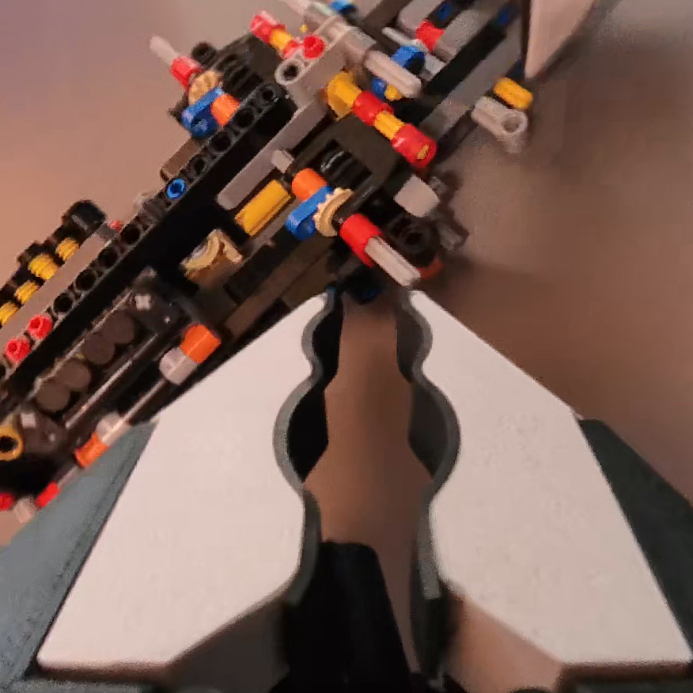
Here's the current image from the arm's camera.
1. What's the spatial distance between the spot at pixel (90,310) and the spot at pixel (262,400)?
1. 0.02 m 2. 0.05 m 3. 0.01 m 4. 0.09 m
4
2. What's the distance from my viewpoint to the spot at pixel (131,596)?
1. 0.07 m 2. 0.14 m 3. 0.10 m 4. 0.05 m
1
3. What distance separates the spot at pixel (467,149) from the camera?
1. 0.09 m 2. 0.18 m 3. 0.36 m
2
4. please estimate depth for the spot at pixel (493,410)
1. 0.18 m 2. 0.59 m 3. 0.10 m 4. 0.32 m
3
